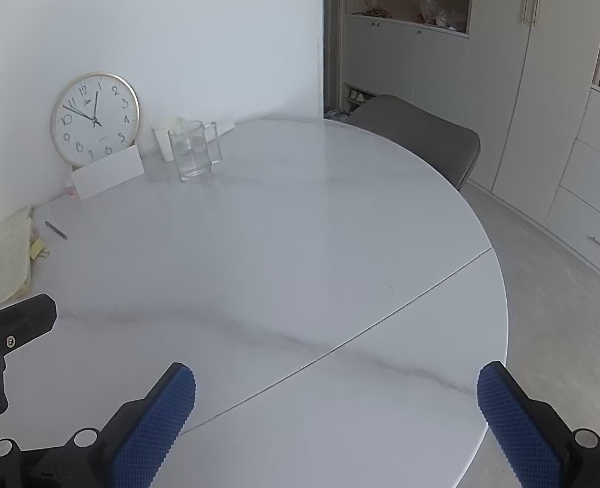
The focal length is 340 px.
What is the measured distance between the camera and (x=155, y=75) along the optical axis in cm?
79.4

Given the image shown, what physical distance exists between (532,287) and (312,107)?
1.32 m

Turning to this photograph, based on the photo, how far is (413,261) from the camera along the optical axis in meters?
0.54

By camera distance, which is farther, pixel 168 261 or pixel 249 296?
pixel 168 261

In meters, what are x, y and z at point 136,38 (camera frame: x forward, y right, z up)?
(0.702, -0.434, 0.534)

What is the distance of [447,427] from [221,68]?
3.288 feet

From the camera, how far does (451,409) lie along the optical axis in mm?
346

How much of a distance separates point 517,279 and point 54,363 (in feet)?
5.89

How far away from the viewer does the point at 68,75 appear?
650mm

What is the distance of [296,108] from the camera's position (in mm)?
1125

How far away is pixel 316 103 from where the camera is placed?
1.16m

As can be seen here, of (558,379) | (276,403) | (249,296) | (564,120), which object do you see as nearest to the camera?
(276,403)

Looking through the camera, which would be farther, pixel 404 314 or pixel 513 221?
pixel 513 221

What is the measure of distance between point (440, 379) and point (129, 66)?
0.96 m

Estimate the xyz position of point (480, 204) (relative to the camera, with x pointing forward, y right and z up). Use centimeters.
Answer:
(193.6, 111.6, 26.7)

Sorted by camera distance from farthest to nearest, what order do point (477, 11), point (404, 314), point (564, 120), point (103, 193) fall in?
point (477, 11)
point (564, 120)
point (103, 193)
point (404, 314)

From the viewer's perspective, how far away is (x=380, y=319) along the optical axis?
45.6cm

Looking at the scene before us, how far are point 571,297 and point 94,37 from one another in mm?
2156

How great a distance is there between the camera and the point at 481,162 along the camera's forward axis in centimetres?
193.2

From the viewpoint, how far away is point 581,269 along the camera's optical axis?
1455 millimetres

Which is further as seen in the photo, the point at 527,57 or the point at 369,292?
the point at 527,57

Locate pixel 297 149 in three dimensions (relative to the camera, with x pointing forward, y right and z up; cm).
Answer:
(85.8, -1.0, 24.0)

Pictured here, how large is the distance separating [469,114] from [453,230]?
1.68 m
